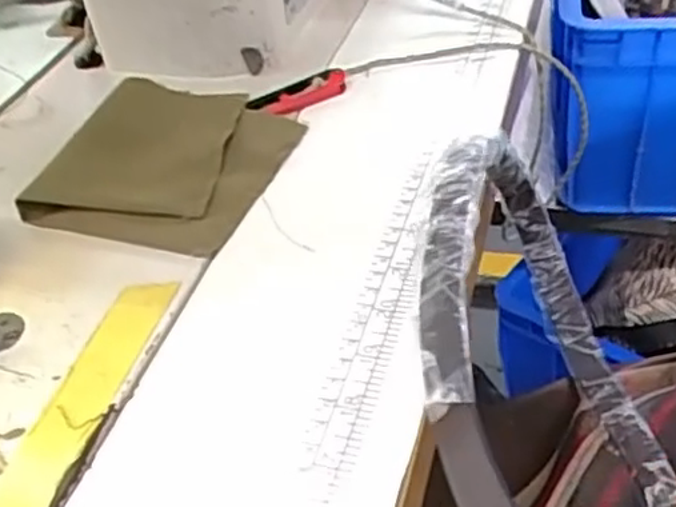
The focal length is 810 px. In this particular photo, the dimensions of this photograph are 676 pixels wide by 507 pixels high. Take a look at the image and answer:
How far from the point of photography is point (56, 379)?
0.322 m

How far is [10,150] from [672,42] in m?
0.479

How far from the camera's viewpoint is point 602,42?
2.063 feet

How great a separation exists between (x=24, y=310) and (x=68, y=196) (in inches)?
2.60

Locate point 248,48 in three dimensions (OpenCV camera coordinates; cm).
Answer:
(-5.2, -12.0, 47.8)

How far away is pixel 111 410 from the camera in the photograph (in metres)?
0.308

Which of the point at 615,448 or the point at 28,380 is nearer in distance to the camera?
the point at 28,380

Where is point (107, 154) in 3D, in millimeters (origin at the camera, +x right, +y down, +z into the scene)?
(-115, -50, 412)

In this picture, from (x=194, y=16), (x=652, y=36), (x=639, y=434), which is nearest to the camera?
(x=639, y=434)

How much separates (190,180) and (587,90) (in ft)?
1.286

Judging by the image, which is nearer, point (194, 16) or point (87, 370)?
point (87, 370)

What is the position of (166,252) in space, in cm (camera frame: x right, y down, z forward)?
(-7.8, 0.0, 37.3)

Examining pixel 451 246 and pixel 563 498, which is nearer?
pixel 451 246

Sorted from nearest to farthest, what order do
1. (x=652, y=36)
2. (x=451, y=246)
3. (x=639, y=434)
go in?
(x=451, y=246), (x=639, y=434), (x=652, y=36)

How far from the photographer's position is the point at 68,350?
13.16 inches

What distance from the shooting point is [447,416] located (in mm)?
226

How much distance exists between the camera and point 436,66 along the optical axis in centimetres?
48.3

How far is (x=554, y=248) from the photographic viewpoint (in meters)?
0.413

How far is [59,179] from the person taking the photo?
400mm

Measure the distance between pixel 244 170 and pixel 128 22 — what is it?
13.5 centimetres

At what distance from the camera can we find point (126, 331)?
0.341 m

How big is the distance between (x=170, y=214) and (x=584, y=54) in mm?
401

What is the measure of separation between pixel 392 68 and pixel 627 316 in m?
0.468
